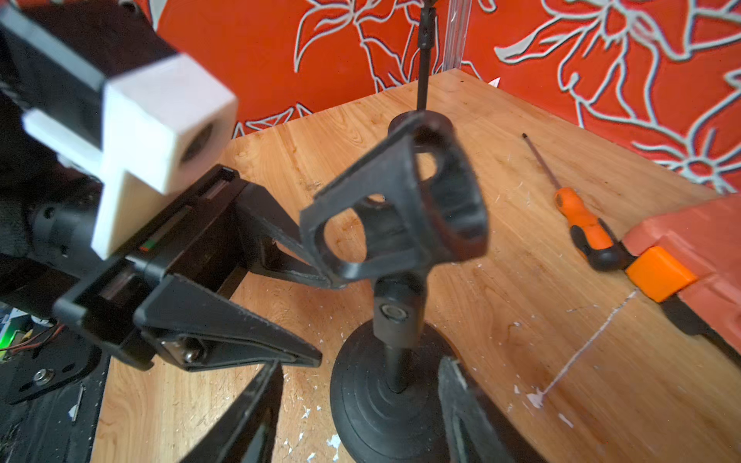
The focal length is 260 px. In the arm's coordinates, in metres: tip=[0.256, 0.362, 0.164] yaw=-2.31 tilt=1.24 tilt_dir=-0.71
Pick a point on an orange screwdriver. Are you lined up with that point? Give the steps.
Orange screwdriver: pixel (598, 245)
Spot straight below the gripper: (377, 435)
Offset right in the image ≈ 0.226 m
Offset up in the image ≈ 0.141 m
Image right, in the arm's axes = (cos(yaw), sin(yaw)) = (cos(-2.31), sin(-2.31)) = (-0.674, -0.739)
Image up, in the arm's axes = (-sin(yaw), cos(yaw)) = (0.739, -0.674)
Move = offset right · image right + offset up · image up = 0.226 · (-0.674, -0.739) + 0.141 · (0.739, -0.674) = (-0.048, -0.262) m
Goal = tip + move = (0.256, 0.362) + (-0.048, -0.262) = (0.208, 0.100) m
Distance to move = √((-0.048)² + (-0.262)²) = 0.266 m
Lined up (within 0.02 m)? 0.266 ≥ 0.02, so no
